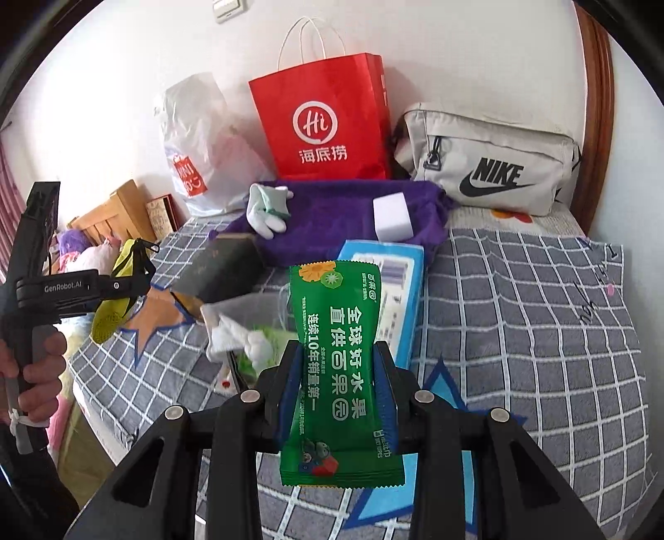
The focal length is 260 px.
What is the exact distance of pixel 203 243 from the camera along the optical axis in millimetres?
473

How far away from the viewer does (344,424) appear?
96mm

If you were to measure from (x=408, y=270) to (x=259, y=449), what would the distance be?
0.210 m

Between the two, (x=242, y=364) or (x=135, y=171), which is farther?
(x=135, y=171)

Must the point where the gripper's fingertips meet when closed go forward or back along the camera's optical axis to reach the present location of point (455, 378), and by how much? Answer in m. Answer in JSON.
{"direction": "forward", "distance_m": 0.084}

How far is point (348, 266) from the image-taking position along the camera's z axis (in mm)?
141

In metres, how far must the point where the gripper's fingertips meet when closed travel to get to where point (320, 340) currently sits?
0.017

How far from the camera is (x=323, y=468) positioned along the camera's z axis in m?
0.083

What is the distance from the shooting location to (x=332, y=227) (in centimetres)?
41.1

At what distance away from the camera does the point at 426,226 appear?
329 mm

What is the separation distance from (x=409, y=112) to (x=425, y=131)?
45 millimetres

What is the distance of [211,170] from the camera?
426mm

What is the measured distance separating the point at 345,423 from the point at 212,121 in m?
0.520

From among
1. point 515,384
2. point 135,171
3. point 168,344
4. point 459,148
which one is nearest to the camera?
point 515,384

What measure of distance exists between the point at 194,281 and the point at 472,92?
0.602 meters

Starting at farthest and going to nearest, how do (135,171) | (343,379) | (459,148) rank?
(135,171)
(459,148)
(343,379)

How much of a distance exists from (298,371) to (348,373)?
23 mm

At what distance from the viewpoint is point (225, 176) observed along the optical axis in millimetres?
452

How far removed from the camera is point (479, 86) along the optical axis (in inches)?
13.49

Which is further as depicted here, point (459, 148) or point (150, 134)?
point (150, 134)

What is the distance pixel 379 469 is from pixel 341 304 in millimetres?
80

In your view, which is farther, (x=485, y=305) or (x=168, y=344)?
(x=168, y=344)

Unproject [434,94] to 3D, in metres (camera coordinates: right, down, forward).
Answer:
(0.199, -0.384, 0.390)

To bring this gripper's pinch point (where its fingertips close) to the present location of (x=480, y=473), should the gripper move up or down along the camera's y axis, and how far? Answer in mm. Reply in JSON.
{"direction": "down", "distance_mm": 18}

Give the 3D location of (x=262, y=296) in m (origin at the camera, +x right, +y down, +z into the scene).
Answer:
(-0.083, 0.015, 0.277)

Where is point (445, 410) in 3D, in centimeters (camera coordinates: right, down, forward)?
(3.4, 4.0, 6.8)

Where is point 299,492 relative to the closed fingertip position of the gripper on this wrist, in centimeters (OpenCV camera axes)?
(-3.3, 14.2, 3.4)
